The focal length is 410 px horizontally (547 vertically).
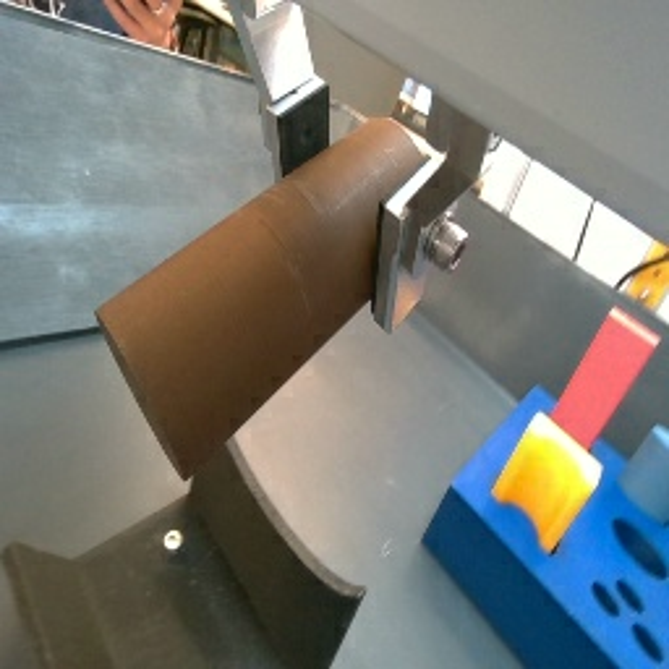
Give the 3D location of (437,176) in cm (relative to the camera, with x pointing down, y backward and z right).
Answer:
(-3.4, -11.6, 3.2)

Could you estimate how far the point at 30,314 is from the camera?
30.6cm

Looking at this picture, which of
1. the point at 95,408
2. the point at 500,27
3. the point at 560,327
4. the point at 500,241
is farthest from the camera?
the point at 500,241

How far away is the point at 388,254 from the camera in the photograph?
12.2 cm

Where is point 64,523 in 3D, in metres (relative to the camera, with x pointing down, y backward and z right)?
(0.082, -0.231, -0.151)

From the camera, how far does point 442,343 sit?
1.879 ft

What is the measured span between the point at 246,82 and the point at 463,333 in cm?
37.9

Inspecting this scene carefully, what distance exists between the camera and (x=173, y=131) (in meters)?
0.420

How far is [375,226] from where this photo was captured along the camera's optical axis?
0.422 feet

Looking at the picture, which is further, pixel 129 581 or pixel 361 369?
pixel 361 369

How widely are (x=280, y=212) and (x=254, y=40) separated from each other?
4.5 cm

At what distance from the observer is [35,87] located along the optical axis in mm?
334

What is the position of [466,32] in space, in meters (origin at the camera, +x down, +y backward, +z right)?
(-0.039, -0.069, 0.024)

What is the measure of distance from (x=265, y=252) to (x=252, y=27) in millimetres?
57

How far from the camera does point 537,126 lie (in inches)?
2.59

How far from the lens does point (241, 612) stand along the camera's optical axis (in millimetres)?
226

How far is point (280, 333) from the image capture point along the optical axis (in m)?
0.113

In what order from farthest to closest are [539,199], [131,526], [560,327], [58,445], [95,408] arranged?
[539,199]
[560,327]
[95,408]
[58,445]
[131,526]

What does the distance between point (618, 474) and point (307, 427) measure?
0.304m

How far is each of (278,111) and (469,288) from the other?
481 millimetres

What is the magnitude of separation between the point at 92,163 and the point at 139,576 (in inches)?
10.74

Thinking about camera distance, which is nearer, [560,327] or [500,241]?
[560,327]

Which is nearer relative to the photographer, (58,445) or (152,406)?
(152,406)
